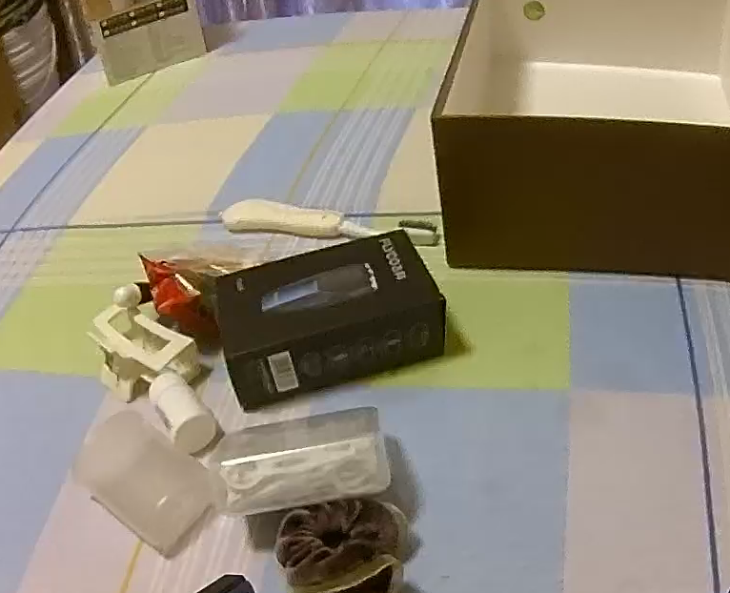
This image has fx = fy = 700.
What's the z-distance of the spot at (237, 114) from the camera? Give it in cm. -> 73 centimeters
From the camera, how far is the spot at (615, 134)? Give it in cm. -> 39 centimeters
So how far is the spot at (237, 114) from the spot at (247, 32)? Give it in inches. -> 10 inches
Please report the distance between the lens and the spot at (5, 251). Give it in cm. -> 62 centimeters
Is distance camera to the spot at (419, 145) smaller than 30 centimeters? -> no
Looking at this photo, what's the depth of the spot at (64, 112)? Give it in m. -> 0.83 meters
